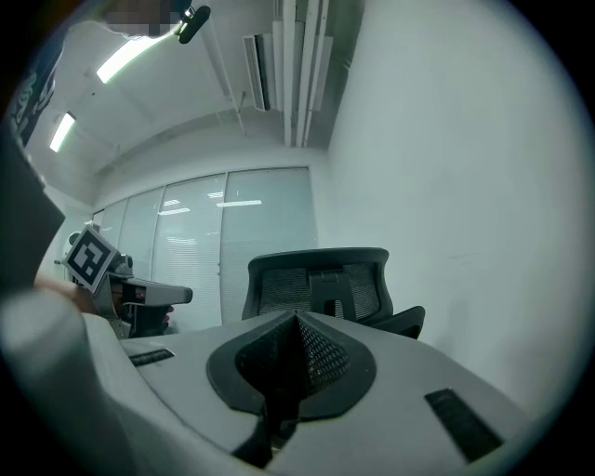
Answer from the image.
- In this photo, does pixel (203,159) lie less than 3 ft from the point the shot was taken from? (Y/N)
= N
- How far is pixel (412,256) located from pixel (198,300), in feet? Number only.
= 6.1
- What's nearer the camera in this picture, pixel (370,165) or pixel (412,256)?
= pixel (412,256)
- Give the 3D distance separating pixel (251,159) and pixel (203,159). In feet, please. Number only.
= 2.4
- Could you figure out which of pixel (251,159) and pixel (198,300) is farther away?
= pixel (251,159)
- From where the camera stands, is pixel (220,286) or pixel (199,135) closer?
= pixel (220,286)
